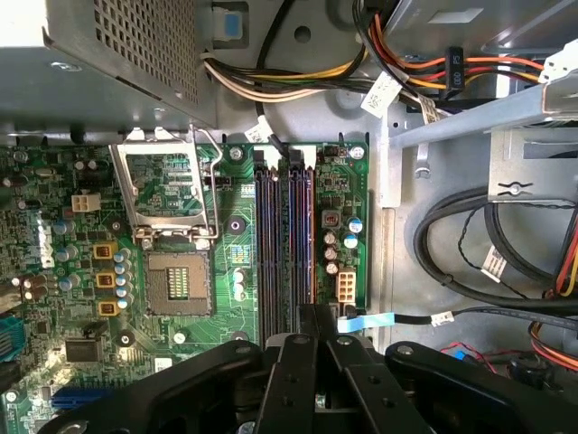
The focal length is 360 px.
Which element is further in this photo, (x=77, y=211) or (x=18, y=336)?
(x=18, y=336)

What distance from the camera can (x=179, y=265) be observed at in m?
0.221

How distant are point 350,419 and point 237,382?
0.122 feet

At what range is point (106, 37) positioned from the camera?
94 mm

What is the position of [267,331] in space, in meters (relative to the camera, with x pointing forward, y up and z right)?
(0.222, -0.069, -0.014)

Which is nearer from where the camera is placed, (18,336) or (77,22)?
(77,22)

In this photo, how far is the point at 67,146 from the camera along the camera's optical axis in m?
0.214

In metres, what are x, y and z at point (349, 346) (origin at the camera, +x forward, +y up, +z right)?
(0.116, -0.041, 0.020)

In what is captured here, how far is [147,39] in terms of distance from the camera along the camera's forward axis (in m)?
0.119

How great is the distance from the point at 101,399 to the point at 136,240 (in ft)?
0.482

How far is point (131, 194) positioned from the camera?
205 millimetres

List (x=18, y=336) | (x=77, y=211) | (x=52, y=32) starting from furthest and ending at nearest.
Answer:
1. (x=18, y=336)
2. (x=77, y=211)
3. (x=52, y=32)

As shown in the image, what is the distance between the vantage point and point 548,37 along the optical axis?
0.175m

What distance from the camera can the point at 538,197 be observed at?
0.562 ft

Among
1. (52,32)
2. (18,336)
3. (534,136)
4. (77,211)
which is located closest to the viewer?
(52,32)

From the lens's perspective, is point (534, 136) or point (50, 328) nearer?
point (534, 136)

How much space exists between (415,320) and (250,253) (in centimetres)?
11.3

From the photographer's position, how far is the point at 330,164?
21.3 centimetres

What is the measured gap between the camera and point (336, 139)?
22.0 cm

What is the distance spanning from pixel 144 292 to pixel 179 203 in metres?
0.062

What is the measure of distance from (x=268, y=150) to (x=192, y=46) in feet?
0.208

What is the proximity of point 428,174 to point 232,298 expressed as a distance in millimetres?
137

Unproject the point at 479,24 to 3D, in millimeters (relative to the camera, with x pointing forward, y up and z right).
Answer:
(155, 86, 83)
